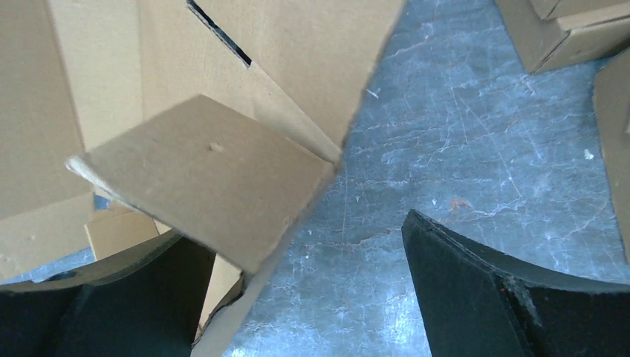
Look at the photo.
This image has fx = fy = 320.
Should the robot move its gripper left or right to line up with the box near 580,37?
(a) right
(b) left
a
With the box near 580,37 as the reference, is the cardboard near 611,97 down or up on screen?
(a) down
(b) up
a
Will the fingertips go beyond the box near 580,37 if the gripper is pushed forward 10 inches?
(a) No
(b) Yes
b
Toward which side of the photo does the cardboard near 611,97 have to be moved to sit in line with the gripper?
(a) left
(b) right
a
